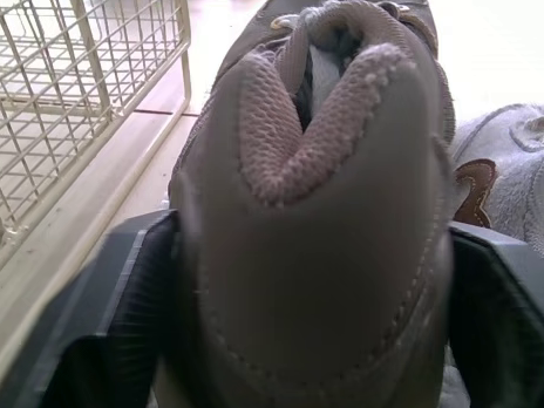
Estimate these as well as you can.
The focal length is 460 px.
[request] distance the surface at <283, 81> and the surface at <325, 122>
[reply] 2.2 centimeters.
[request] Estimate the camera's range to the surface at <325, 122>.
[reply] 6.8 centimeters.
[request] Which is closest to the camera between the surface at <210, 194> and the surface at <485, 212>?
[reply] The surface at <210, 194>.
